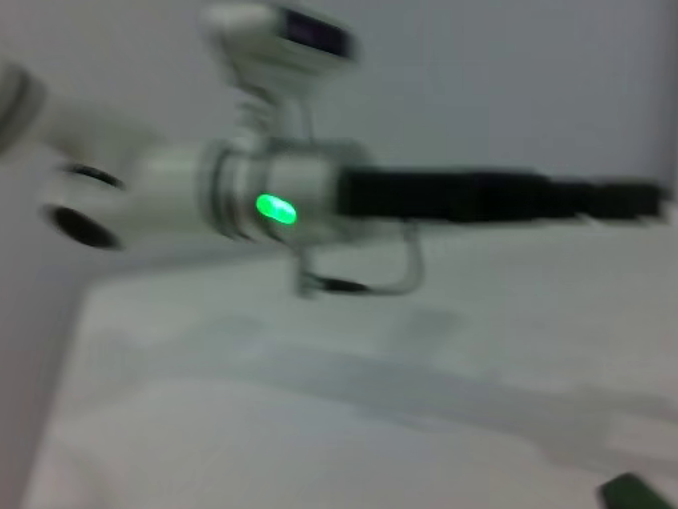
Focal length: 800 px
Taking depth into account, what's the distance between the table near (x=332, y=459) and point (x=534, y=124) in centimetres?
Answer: 42.5
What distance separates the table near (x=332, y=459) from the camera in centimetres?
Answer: 47.5
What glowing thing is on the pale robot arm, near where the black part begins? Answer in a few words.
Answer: a green light
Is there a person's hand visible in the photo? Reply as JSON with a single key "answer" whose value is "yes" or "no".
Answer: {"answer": "no"}
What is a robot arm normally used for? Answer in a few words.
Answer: moving and handling objects
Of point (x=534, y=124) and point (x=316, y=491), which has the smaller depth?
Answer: point (x=316, y=491)
